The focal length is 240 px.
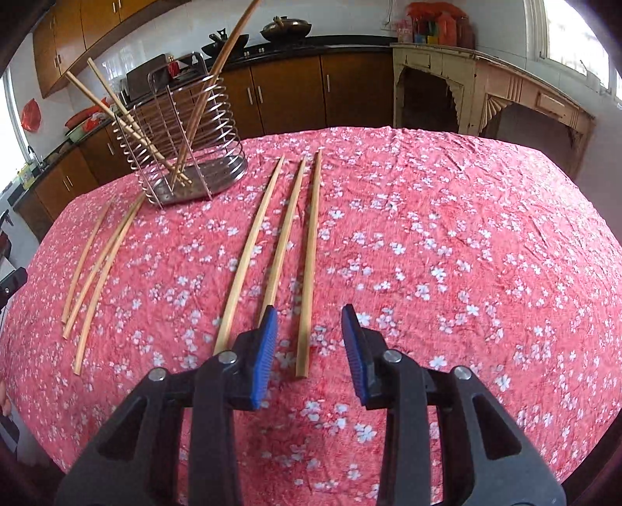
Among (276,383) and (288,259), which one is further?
(288,259)

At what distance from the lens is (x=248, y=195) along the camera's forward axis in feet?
0.802

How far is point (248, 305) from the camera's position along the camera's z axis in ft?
0.515

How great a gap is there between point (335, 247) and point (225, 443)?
0.508 feet

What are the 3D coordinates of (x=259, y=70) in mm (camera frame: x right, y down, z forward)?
(-271, -972, 974)

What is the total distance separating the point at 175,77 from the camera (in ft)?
3.895

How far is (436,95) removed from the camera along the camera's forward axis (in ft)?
3.203

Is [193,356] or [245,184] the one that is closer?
[193,356]

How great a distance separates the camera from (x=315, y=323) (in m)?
0.144

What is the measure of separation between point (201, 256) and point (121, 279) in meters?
0.099

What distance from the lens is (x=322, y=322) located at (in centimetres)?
14.4

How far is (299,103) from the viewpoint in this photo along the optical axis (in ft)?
3.759

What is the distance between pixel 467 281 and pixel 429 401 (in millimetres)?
117

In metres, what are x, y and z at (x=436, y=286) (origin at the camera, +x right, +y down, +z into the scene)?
(0.088, 0.023, 0.150)

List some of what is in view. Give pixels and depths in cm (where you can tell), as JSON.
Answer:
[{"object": "worktop", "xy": [466, 253], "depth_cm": 16.4}, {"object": "wire holder", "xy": [186, 155]}]

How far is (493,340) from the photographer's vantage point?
116 millimetres

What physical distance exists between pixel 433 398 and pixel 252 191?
241 millimetres
